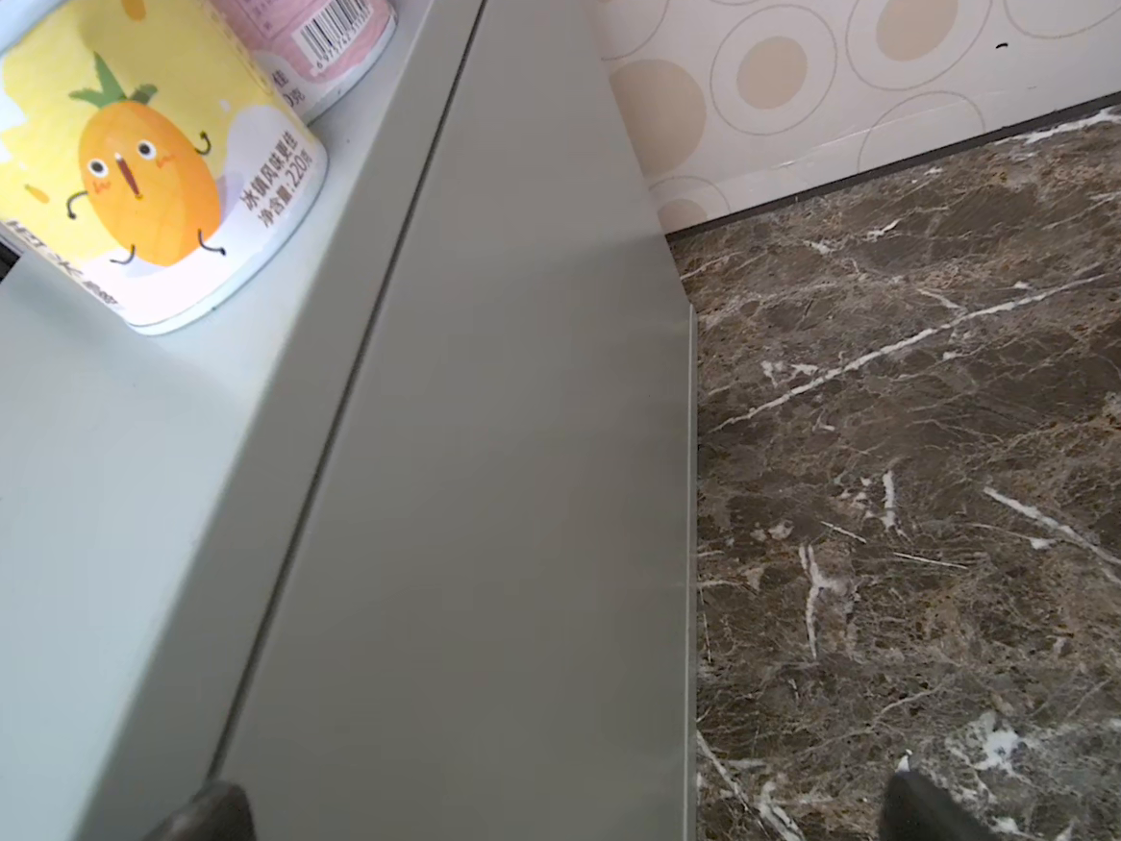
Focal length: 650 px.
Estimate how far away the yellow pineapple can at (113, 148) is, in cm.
14.8
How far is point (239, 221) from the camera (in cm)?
15.9
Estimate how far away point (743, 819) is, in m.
0.367
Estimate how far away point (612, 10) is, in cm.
53.2
